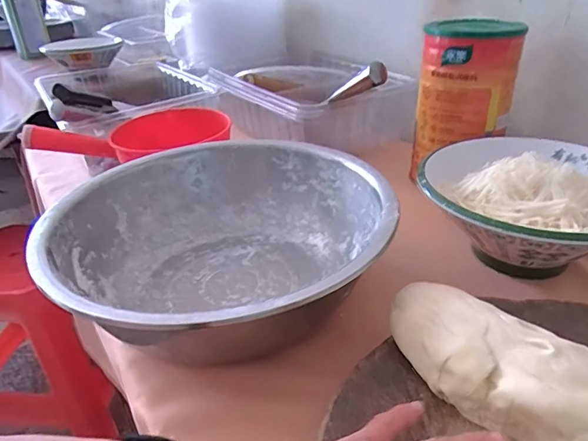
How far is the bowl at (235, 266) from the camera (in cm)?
47.6
